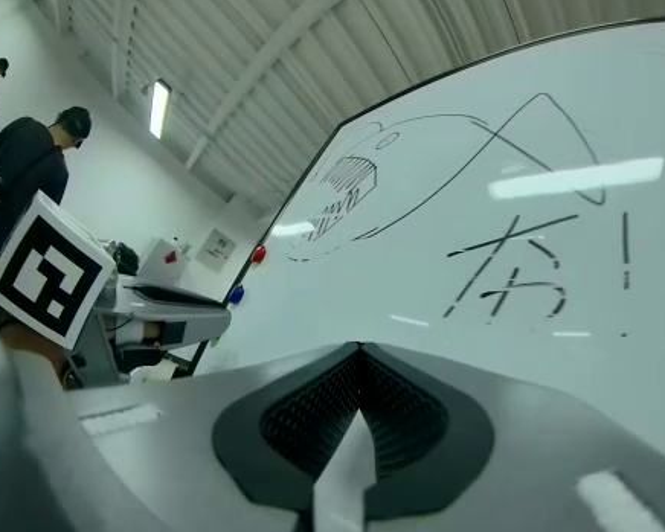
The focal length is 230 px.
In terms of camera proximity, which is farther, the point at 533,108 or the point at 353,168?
the point at 353,168

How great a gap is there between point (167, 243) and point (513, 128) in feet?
11.765

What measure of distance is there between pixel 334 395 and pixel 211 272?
11.761ft

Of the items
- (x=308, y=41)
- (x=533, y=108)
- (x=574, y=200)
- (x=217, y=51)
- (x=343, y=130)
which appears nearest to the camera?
(x=574, y=200)

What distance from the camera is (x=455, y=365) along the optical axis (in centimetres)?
8.2

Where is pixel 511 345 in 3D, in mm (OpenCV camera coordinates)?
(82, 41, 88)

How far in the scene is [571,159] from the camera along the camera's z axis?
95mm

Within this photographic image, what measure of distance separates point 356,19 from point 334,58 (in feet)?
1.084

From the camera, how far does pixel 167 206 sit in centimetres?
294.4

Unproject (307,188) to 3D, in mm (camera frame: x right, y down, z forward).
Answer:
(-45, -130, 376)

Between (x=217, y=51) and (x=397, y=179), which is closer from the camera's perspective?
(x=397, y=179)

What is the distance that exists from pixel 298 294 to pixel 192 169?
3.907m

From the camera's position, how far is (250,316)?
26.9cm

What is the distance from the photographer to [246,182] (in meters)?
3.254

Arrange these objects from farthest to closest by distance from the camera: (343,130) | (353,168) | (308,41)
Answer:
1. (308,41)
2. (343,130)
3. (353,168)

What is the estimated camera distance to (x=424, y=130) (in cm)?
23.2

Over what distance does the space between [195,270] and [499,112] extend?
142.95 inches

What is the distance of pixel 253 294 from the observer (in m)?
0.294

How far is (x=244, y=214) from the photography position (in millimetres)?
3588

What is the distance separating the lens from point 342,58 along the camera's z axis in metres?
1.218

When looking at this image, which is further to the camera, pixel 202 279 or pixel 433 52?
pixel 202 279

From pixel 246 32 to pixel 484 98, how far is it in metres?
2.104

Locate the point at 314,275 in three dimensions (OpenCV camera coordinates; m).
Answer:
(-0.017, 0.009, 0.227)
